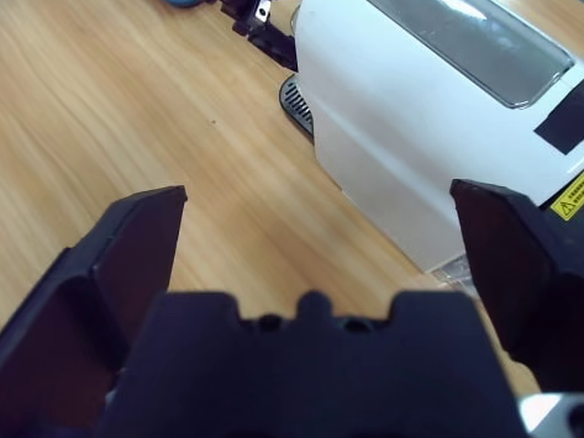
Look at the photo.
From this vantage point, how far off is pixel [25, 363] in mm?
Around 63 mm.
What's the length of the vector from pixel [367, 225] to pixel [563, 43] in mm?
355 mm
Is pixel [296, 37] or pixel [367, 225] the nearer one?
Closer: pixel [296, 37]
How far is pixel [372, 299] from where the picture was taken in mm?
373 mm from the camera.
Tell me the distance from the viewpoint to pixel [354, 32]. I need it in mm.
The camera is 217 mm from pixel [354, 32].
